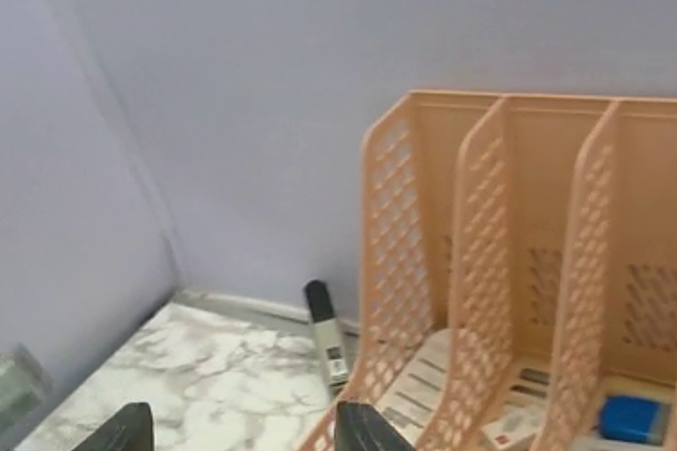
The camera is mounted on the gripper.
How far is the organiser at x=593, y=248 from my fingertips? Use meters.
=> 0.443 meters
